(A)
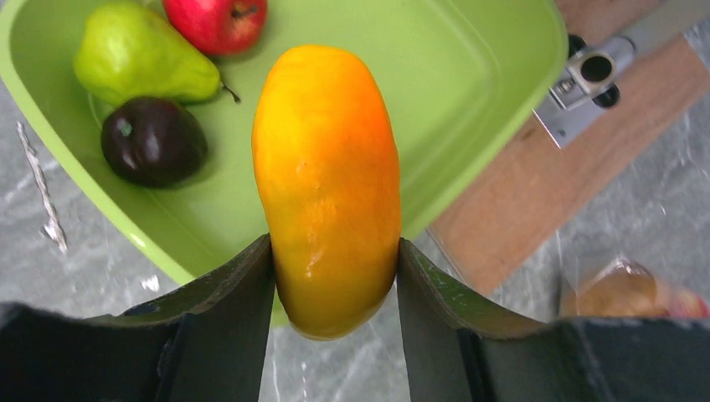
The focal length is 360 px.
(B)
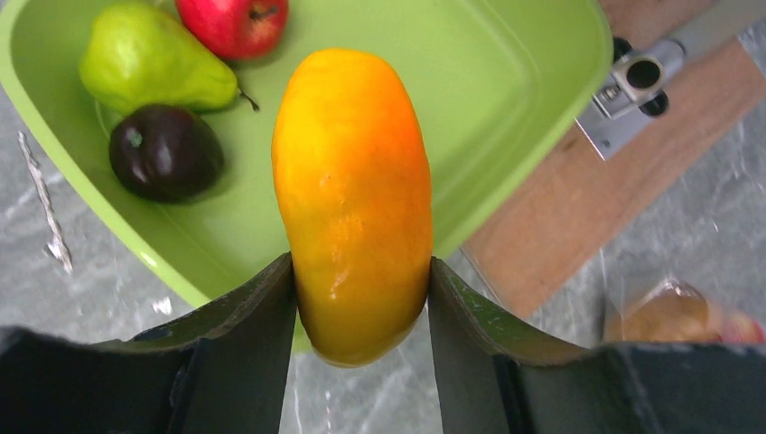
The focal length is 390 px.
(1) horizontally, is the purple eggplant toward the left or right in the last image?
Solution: Left
